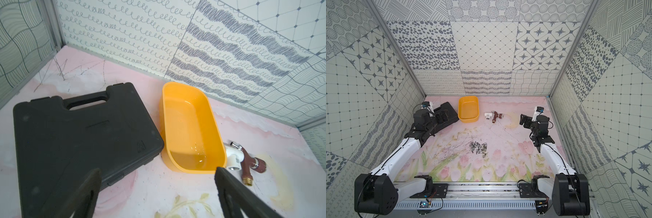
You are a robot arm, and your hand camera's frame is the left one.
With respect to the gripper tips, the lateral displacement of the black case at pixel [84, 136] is 133 mm to the left.
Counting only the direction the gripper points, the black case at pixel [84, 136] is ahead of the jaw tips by 112 mm.
